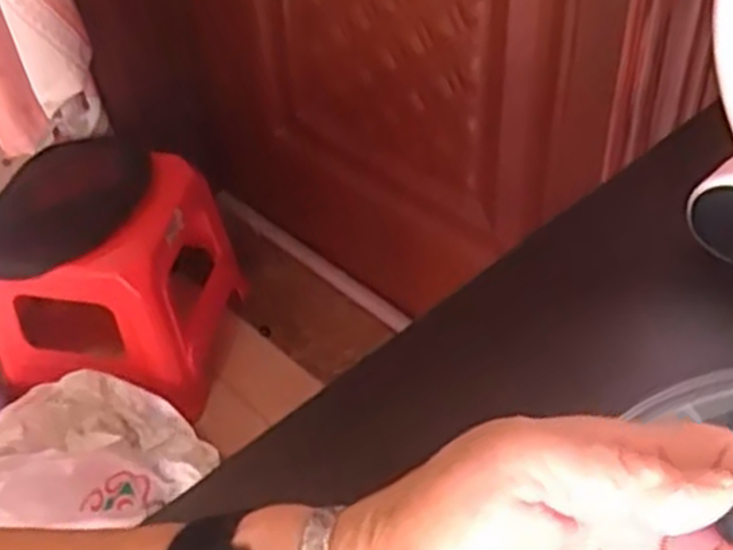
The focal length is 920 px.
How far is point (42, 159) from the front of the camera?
1.334 m

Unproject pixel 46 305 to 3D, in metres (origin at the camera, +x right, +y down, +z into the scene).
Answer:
(-0.445, 0.042, 1.272)

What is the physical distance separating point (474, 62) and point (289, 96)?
438 millimetres

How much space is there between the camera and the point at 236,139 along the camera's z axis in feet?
5.276

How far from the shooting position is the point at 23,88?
1.267 meters

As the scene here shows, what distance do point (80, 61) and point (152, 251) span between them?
0.891 feet

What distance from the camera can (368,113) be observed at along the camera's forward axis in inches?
48.15

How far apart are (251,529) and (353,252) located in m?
1.265

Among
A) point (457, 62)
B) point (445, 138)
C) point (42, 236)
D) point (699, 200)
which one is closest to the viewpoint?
point (699, 200)

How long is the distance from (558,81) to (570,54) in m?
0.038

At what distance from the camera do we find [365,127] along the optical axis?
1.247 m

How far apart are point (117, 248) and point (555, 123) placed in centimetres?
57.2

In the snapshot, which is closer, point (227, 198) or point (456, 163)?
point (456, 163)

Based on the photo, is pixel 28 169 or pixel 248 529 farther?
pixel 28 169

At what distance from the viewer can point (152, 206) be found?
48.26 inches

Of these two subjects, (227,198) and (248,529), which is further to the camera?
(227,198)

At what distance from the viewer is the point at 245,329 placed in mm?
1436

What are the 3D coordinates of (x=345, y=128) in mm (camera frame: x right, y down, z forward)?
(-30, -207, 1303)

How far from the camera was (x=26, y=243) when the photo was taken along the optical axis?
4.053ft

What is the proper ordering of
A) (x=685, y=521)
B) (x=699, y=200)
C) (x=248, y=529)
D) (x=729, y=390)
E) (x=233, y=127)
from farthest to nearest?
(x=233, y=127)
(x=699, y=200)
(x=729, y=390)
(x=248, y=529)
(x=685, y=521)

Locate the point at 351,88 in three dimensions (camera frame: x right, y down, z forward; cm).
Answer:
(-2.0, -24.4, 120.8)

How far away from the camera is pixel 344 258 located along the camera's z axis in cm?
154.0

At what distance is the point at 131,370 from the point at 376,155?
0.448 m
